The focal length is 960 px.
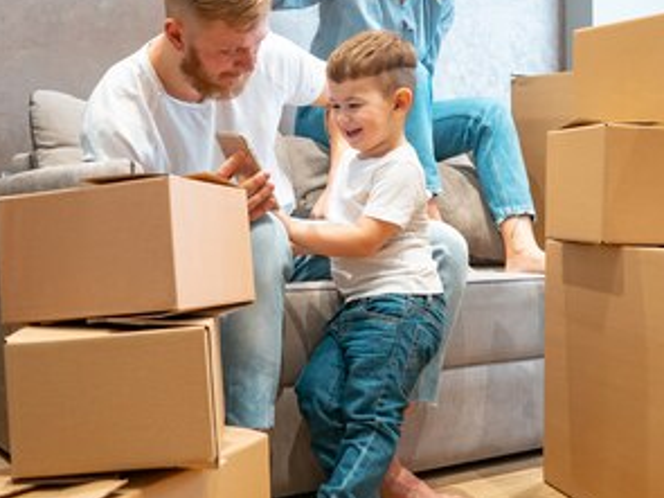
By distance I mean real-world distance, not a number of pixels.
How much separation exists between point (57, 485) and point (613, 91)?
1.06m

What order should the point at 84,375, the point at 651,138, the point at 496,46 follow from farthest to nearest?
the point at 496,46 > the point at 651,138 > the point at 84,375

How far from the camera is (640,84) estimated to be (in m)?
1.53

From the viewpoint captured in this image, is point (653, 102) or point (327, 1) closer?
point (653, 102)

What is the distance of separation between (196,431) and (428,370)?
0.62 meters

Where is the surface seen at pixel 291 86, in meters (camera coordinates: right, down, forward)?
(-0.07, -0.29, 1.73)

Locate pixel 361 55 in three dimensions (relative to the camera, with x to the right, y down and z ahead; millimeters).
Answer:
(49, -321, 1571)

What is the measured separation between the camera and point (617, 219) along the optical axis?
1.48 metres

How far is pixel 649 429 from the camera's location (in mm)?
1465

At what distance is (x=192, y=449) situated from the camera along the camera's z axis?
1.09 m

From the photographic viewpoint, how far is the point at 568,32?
10.8 ft

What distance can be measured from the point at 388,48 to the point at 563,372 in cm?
65

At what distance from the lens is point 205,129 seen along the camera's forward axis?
152 centimetres

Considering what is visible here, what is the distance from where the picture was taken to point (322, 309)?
1651 mm

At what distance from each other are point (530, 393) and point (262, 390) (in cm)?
75

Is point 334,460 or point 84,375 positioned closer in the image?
point 84,375

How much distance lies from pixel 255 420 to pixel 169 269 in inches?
16.7

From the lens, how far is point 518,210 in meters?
2.26

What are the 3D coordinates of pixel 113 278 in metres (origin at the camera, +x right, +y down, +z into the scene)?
(-0.25, 0.03, 1.11)

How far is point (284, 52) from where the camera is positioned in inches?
67.3

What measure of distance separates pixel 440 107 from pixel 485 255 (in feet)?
1.25

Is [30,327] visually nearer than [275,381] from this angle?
Yes

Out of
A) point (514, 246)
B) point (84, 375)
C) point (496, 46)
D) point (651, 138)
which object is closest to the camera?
point (84, 375)
